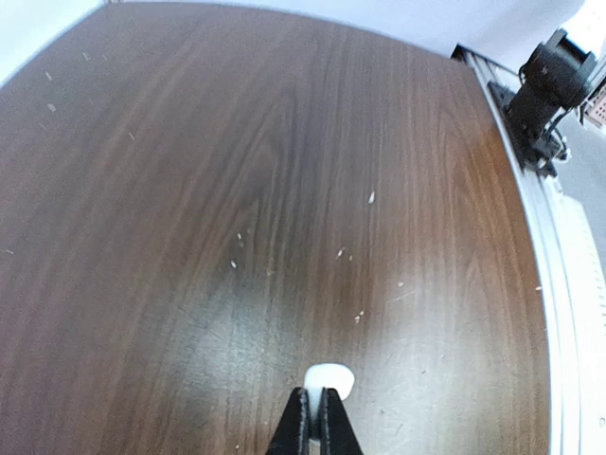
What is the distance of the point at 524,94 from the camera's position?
0.338 metres

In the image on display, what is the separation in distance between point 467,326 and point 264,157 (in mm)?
213

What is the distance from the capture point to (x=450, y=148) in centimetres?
31.6

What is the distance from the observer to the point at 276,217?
23.5 centimetres

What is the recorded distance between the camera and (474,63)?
46.9 cm

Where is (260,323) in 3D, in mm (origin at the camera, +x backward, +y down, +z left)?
(-194, 54, 32)

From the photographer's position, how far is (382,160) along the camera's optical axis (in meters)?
0.285

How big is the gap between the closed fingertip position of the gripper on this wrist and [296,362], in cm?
9.6

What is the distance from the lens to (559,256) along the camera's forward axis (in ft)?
0.891

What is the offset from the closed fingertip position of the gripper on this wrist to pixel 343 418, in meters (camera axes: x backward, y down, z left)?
(0.020, -0.006, -0.007)

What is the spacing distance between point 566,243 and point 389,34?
0.456m

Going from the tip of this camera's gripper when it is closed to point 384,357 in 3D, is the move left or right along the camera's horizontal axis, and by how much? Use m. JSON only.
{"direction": "right", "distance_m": 0.047}

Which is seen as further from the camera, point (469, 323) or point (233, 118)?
point (233, 118)

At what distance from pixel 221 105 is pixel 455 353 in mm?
300

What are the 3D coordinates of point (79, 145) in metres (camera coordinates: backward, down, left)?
(-0.238, -0.087, 0.219)

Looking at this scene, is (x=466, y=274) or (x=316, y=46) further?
(x=316, y=46)

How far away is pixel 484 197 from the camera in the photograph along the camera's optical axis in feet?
0.946

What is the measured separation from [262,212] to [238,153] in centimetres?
6.4

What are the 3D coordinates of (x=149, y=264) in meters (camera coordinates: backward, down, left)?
(-0.199, 0.019, 0.111)

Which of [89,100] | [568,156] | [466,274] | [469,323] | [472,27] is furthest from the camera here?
[472,27]

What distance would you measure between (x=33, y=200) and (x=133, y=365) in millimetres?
175

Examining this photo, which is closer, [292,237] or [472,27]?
[292,237]

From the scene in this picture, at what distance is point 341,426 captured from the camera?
6.9cm

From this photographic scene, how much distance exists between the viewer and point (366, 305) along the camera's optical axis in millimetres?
212

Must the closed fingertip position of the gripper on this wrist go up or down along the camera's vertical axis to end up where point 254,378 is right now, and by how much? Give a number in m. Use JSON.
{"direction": "down", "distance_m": 0.032}

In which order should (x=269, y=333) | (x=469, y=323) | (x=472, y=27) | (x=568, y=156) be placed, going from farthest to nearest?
(x=472, y=27), (x=568, y=156), (x=469, y=323), (x=269, y=333)

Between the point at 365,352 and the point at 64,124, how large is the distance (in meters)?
0.352
